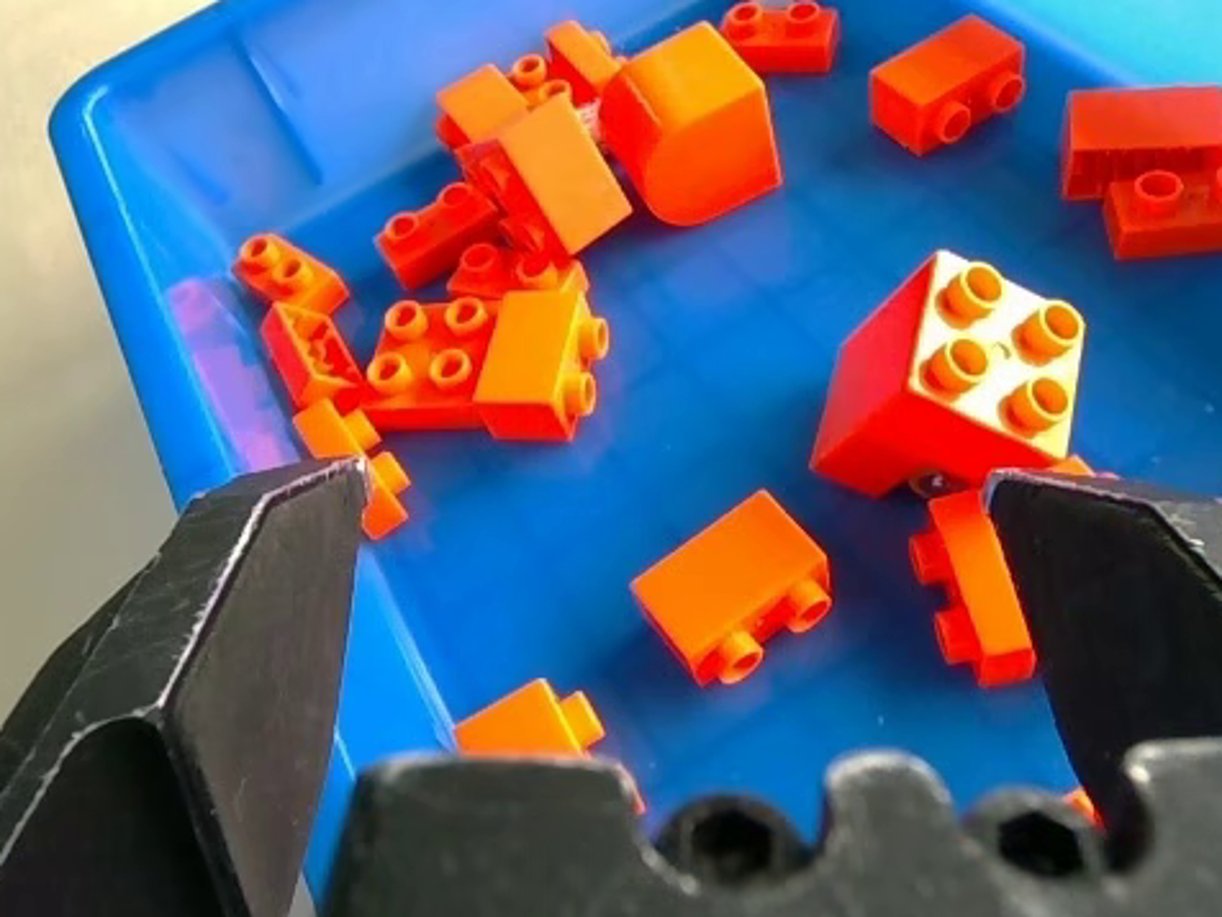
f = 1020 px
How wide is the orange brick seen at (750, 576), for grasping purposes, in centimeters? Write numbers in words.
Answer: Two centimetres.
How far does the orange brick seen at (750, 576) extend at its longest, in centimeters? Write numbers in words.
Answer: Three centimetres.
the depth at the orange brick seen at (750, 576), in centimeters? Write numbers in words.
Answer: Seventeen centimetres.
